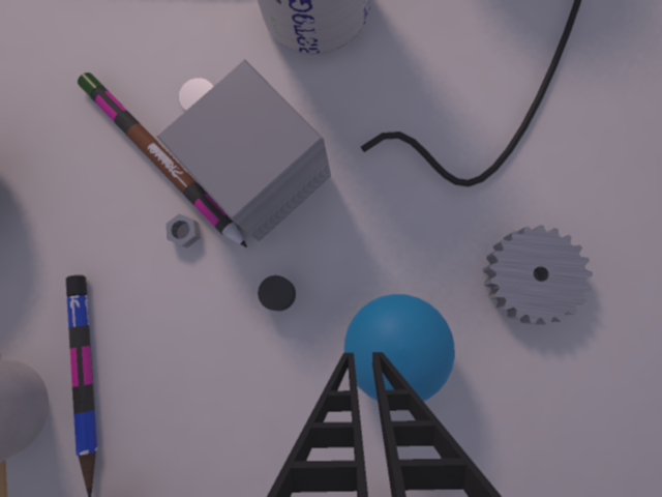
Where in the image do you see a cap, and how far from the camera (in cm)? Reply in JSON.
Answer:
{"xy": [276, 293], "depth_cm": 24.2}

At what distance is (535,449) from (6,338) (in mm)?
295

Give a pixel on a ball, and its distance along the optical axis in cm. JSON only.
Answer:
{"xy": [402, 342], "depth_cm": 19.6}

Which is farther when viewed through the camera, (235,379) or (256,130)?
(235,379)

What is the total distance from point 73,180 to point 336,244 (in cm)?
16.3

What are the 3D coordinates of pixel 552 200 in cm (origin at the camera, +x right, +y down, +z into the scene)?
(12.3, -2.7, 25.4)

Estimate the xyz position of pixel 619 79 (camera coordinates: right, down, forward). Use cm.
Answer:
(16.5, -9.7, 26.3)

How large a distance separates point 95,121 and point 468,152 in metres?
0.224

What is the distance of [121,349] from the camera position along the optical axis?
0.840 feet

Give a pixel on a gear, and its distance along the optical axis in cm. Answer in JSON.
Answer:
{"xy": [549, 268], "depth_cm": 23.4}

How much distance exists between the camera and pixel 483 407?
0.239 m

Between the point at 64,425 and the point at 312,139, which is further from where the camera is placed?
the point at 64,425

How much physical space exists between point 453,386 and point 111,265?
0.203 metres

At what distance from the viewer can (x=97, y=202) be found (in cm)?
27.1

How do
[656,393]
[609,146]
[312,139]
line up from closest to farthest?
[312,139] < [656,393] < [609,146]

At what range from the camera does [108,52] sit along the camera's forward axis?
287 mm

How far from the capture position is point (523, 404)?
0.238m

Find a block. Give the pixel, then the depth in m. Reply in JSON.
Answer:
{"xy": [249, 150], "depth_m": 0.211}

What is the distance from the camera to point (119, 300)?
0.855 ft

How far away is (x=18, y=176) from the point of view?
0.277 m

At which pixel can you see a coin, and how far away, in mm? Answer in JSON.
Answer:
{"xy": [193, 91], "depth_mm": 277}

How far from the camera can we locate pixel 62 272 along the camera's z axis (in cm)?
26.6

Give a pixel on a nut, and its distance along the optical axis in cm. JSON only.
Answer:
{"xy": [175, 227], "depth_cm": 26.1}
